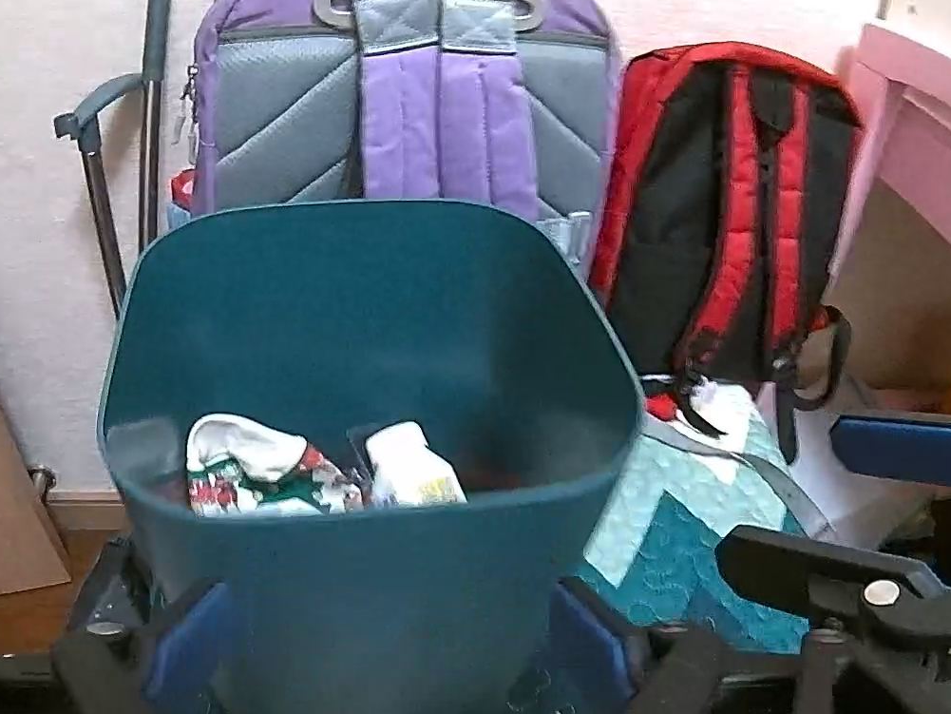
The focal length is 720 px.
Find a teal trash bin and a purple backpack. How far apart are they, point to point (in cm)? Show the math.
Teal trash bin: at (375, 629), depth ≈ 30.6 cm
Purple backpack: at (401, 72), depth ≈ 42.7 cm
Gap across the image ≈ 31.8 cm
Depth gap = 42.7 - 30.6 = 12.1 cm
Distance = √(gap across the image² + depth gap²) = √(31.8² + 12.1²) = 34.0 cm
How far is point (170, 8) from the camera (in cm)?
54.1
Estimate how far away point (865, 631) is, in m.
0.11
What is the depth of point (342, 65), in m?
0.43
